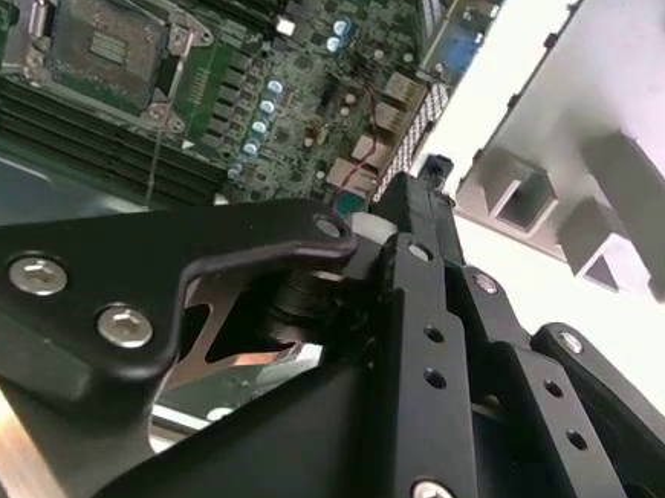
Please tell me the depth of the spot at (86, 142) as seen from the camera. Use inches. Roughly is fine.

15in

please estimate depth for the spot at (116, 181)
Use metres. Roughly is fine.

0.38m

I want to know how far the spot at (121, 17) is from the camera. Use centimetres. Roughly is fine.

33cm

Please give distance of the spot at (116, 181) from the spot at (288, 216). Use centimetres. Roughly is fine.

30cm

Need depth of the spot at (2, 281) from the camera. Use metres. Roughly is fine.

0.07m

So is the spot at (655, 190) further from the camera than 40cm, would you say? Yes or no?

no

